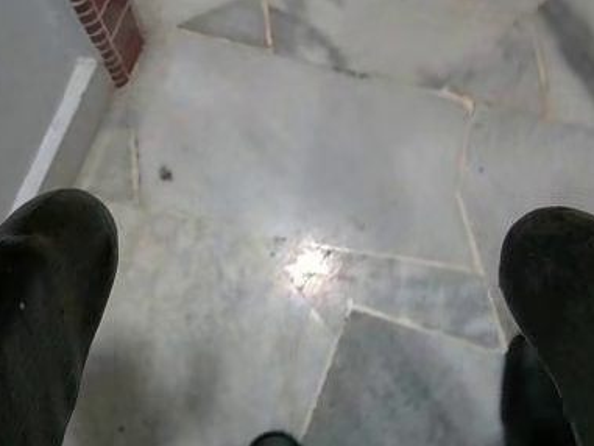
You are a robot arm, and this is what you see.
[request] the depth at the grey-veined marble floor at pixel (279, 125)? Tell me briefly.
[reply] Maybe 69.1 centimeters.
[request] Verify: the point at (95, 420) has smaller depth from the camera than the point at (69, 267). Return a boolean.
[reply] False
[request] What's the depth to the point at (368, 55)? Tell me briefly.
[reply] Close to 71.0 centimeters.
